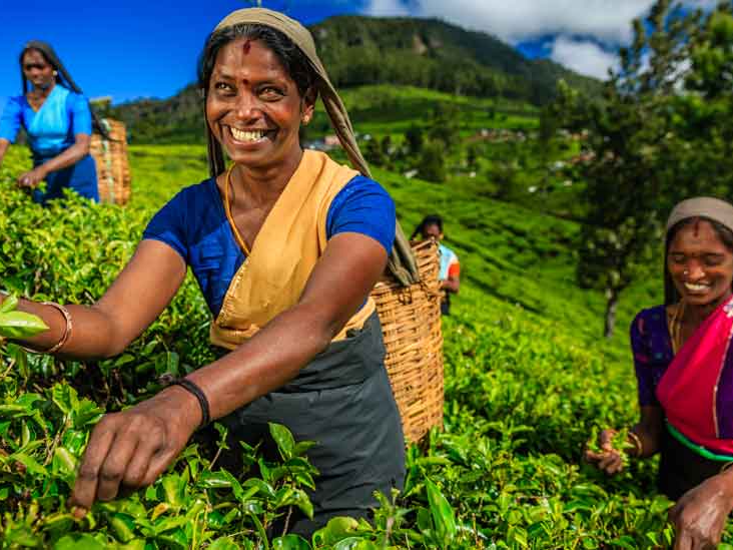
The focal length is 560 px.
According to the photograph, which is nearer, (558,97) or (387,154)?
(558,97)

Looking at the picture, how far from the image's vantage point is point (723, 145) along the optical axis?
993 inches

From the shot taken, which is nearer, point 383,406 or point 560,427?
point 383,406

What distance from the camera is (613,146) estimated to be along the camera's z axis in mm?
20691

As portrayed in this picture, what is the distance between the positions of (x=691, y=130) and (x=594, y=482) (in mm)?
32869

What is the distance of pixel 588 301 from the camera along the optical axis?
1514 inches

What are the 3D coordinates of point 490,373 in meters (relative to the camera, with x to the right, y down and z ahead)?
(0.97, 0.77, 4.43)

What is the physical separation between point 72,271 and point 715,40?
36222mm

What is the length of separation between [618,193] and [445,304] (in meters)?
15.7

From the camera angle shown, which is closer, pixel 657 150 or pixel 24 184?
pixel 24 184

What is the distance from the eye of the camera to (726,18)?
28.3m

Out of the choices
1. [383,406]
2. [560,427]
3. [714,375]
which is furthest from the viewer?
[560,427]

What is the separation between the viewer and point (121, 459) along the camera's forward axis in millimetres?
859

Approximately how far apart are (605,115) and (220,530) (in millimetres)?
22193

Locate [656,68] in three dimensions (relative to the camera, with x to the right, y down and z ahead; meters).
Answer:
(10.57, -7.53, 20.51)

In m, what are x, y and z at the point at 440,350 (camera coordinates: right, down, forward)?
(0.38, 0.39, 2.92)

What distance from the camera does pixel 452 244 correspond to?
1629 inches

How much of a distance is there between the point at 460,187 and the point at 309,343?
224ft

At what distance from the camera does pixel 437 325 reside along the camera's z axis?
2814mm

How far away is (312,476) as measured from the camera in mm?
1669

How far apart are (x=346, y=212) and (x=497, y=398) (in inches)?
91.9

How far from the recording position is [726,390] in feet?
8.45

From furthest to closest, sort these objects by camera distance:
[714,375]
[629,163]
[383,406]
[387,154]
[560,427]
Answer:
1. [387,154]
2. [629,163]
3. [560,427]
4. [714,375]
5. [383,406]
